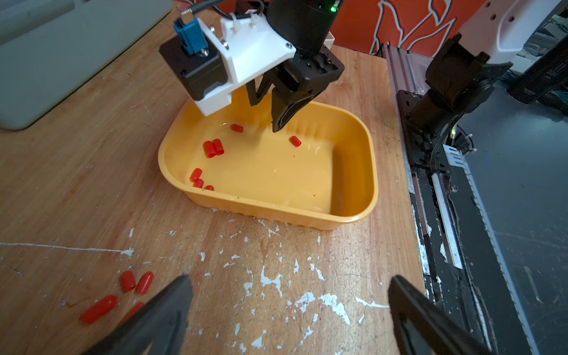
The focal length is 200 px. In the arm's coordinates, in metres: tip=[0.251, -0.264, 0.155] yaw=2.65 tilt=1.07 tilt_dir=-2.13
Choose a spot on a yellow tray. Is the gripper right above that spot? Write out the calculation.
Yellow tray: at (310, 185)
Going straight down, the gripper lands at: (268, 302)
Offset right in the image ≈ 0.054 m
Offset up in the image ≈ 0.137 m
Image right, in the arm's axes = (cos(yaw), sin(yaw)) = (cos(2.65), sin(2.65)) = (-0.882, 0.472)
Image up, in the arm's axes = (-sin(yaw), cos(yaw)) = (-0.472, -0.882)
Move = offset right × image right + offset up × image up = 0.054 × (-0.882, 0.472) + 0.137 × (-0.472, -0.882) = (-0.112, -0.095) m
Target = tip + move = (0.251, -0.264) + (-0.112, -0.095) = (0.139, -0.359) m
Distance to move = √((-0.112)² + (-0.095)²) = 0.147 m
Lined up (within 0.02 m)? 0.147 ≥ 0.02, so no
